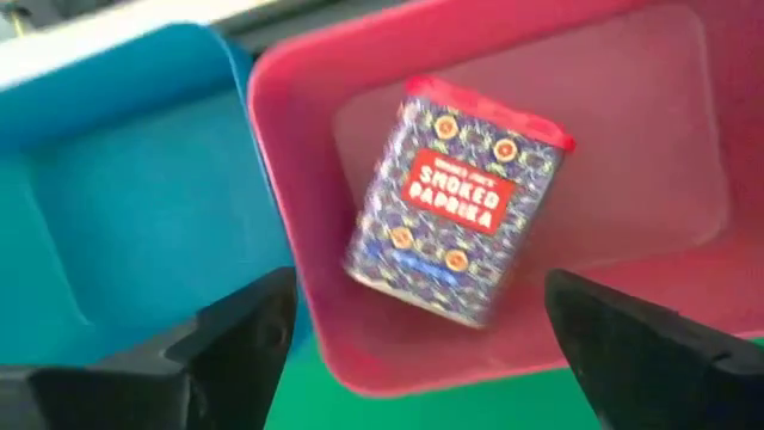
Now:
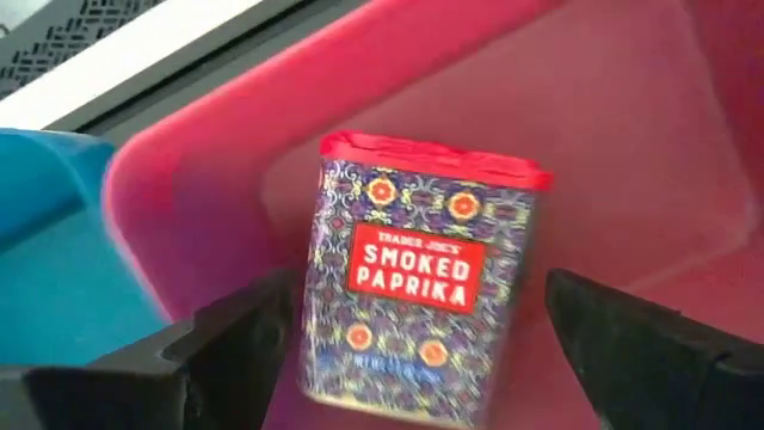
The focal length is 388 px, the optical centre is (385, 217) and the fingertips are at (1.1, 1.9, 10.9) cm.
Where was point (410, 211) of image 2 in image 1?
[464, 147]
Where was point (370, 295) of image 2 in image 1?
[418, 207]
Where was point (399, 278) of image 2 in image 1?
[443, 198]
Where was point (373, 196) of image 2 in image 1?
[438, 130]
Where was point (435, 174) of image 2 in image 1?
[489, 121]
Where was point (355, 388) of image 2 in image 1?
[389, 277]
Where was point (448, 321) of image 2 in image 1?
[473, 238]
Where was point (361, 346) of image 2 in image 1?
[401, 245]
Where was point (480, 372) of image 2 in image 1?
[489, 281]
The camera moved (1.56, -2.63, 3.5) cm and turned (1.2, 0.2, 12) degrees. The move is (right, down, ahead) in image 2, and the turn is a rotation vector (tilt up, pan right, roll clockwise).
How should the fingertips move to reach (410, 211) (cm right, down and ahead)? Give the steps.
Same point in image 1: (464, 147)
Lens distortion: small
Corrected for the turn = (464, 147) rotated by (-1.2, -0.2, -12) degrees = (447, 141)
Parallax in y = 141 - 211 = -70 px
Pixels from centre = 141 - 217 = -76 px
Depth = (focal length * move down - pixels from centre * move ahead) / parallax = (388 * (-2.63) - (-76) * 3.5) / (-70) = (-1020.44 - (-266)) / (-70) = -754.44 / (-70) = 10.8 cm
Right of the camera = (x - centre x) * depth / focal length = (410 - 385) * 10.8 / 388 = 0.7 cm
Down from the camera = (y - centre y) * depth / focal length = (211 - 217) * 10.8 / 388 = -0.2 cm
Offset = (right, down, depth) - fingertips = (0.7, -0.2, 10.8) - (1.1, 1.9, 10.9) = (-0.4, -2.1, -0.1) cm
Between the fingers? no
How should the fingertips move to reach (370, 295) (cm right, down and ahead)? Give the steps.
Same point in image 1: (418, 207)
Lens distortion: small
Corrected for the turn = (418, 207) rotated by (-1.2, -0.2, -12) degrees = (415, 209)
Parallax in y = 209 - 295 = -86 px
Pixels from centre = 209 - 217 = -8 px
Depth = (focal length * move down - pixels from centre * move ahead) / parallax = (388 * (-2.63) - (-8) * 3.5) / (-86) = (-1020.44 - (-28)) / (-86) = -992.44 / (-86) = 11.5 cm
Right of the camera = (x - centre x) * depth / focal length = (370 - 385) * 11.5 / 388 = -0.4 cm
Down from the camera = (y - centre y) * depth / focal length = (295 - 217) * 11.5 / 388 = 2.3 cm
Offset = (right, down, depth) - fingertips = (-0.4, 2.3, 11.5) - (1.1, 1.9, 10.9) = (-1.5, 0.4, 0.6) cm
Between the fingers? yes
